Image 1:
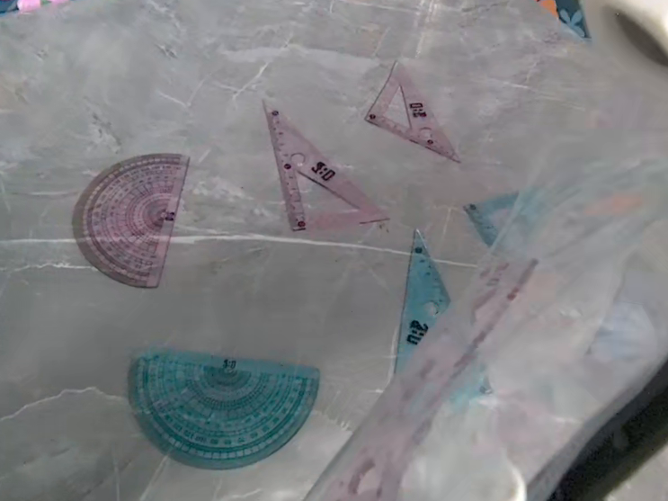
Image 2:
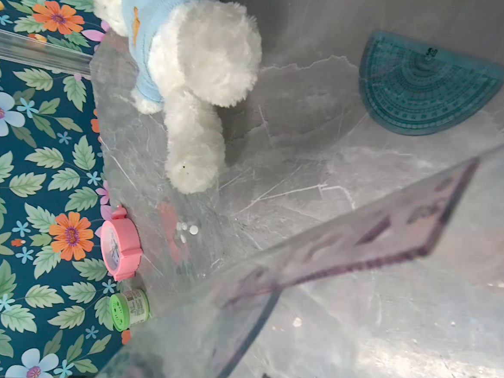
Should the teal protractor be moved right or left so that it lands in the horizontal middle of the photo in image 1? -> Right.
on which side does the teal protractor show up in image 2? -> Right.
